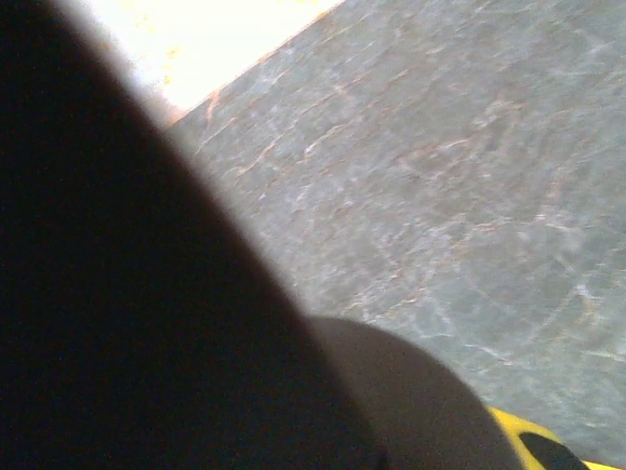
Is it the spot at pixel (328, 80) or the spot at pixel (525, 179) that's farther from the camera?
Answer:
spot at pixel (328, 80)
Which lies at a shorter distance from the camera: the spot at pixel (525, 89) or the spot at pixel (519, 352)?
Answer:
spot at pixel (519, 352)
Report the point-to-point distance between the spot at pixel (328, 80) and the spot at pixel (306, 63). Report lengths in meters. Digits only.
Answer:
0.042
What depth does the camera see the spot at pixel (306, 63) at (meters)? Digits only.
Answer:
0.394
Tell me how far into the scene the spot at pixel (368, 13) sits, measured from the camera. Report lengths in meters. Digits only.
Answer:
0.380
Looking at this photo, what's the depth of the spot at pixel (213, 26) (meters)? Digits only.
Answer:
0.406
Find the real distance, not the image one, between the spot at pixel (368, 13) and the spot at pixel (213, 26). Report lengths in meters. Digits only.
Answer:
0.150
